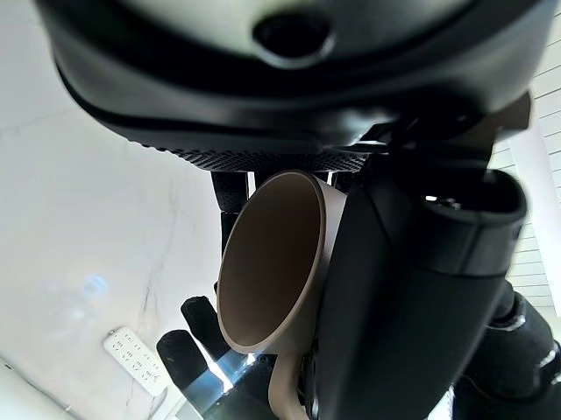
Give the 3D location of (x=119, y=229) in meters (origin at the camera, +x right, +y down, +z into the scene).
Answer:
(-0.459, 0.027, 0.710)

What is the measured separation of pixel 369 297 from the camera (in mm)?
61

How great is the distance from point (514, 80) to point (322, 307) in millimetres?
69

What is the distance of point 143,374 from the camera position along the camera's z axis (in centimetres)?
70.1

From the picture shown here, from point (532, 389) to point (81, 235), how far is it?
81.5 cm

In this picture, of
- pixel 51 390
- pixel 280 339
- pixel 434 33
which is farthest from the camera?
pixel 51 390

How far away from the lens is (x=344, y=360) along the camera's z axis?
0.07 m

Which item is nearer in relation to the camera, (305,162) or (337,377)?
(337,377)

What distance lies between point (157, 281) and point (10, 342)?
30.5 centimetres

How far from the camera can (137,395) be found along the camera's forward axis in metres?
0.68

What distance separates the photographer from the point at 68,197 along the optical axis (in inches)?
25.06

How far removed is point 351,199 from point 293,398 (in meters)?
0.07

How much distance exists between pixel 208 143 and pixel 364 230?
0.04m

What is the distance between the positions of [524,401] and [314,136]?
153 millimetres

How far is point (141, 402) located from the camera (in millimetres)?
688

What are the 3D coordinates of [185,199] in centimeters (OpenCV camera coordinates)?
(-34.9, -6.5, 86.8)

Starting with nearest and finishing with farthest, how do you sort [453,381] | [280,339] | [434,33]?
[434,33]
[453,381]
[280,339]

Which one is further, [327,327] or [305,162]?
[305,162]

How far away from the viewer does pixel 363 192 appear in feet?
0.21

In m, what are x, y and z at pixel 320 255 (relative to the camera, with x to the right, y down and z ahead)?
(0.008, 0.011, 0.081)

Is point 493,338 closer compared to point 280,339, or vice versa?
point 280,339

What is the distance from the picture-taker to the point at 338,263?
7.1 cm

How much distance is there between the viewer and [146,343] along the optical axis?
71.6cm
